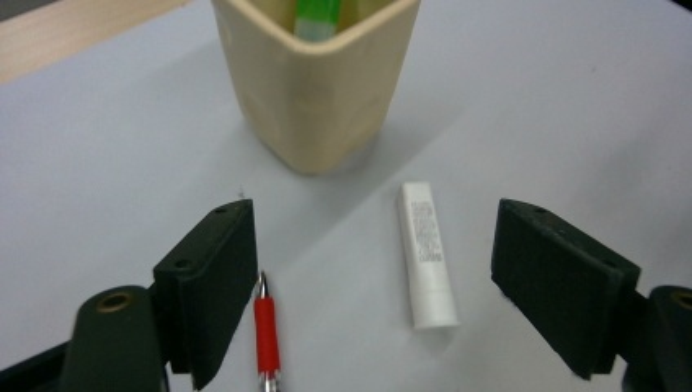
Q: Which of point (x=616, y=236) and the white tube at (x=425, y=253) is at the greater distance from the camera?
A: Point (x=616, y=236).
Q: By how much does the camera's distance to point (x=467, y=84) exceed its distance to point (x=87, y=348)? Measure in cm.
A: 24.3cm.
Q: Please tell me the depth of point (x=394, y=154) as seen from the camera. Measure in cm.
A: 25.9cm.
Q: What's the range from the camera to point (x=271, y=360)? Measure in cm.
A: 18.5cm.
Q: Seen from the camera, which is farther off, point (x=299, y=191) or point (x=572, y=100)?
A: Point (x=572, y=100).
